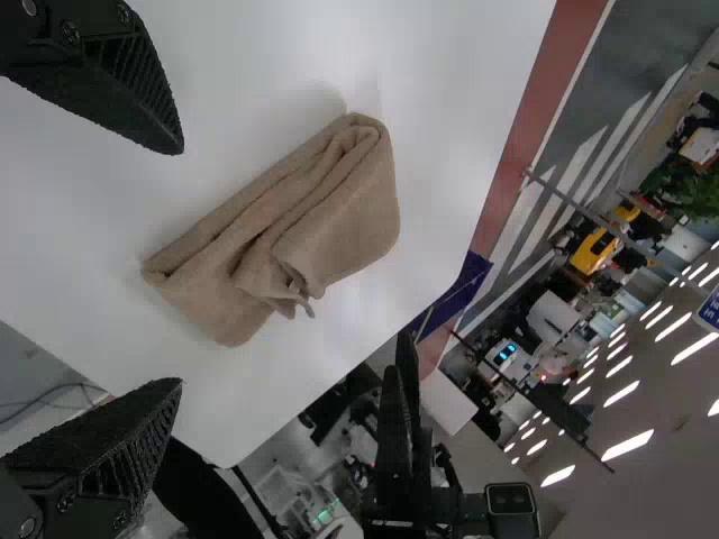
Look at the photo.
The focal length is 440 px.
Q1. Report the depth value at the spot at 126,166. Tell me briefly.
A1. Around 27 centimeters.

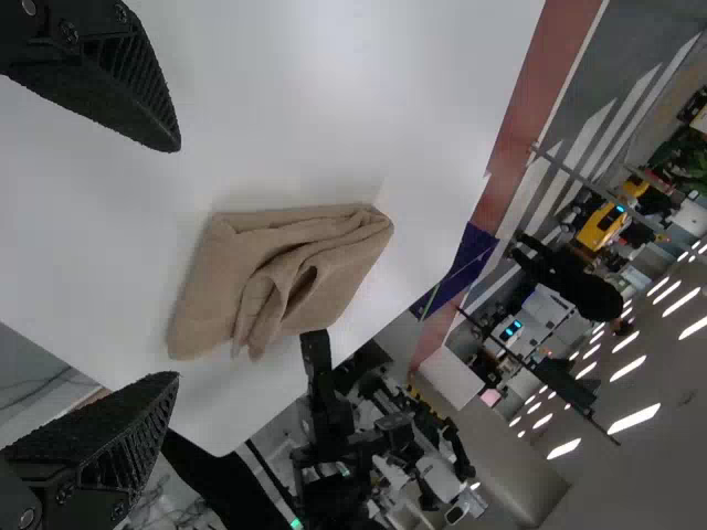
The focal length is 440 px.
Q2. Report the depth value at the spot at 245,63. Tell me briefly.
A2. Around 28 centimeters.

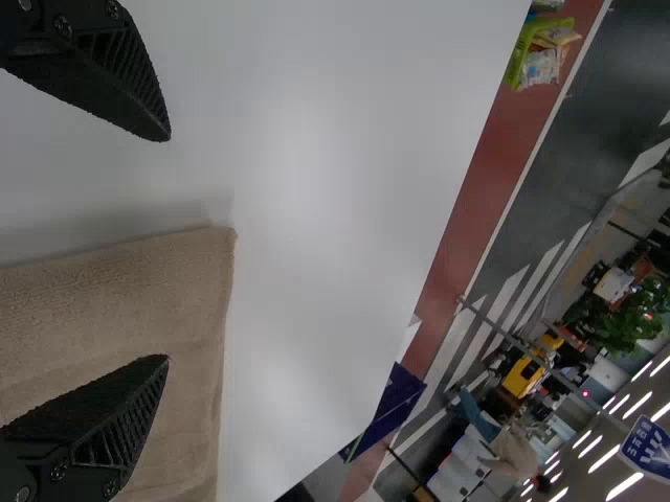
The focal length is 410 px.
Q3. Report the depth value at the spot at 613,476. Tell me briefly.
A3. Around 647 centimeters.

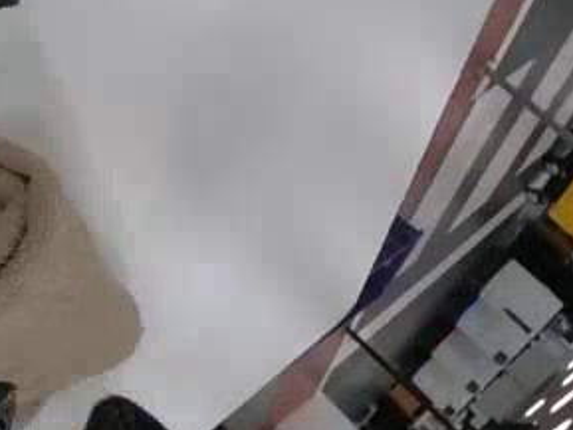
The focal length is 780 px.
Q4. Report the depth value at the spot at 223,145. Tell me briefly.
A4. Around 41 centimeters.

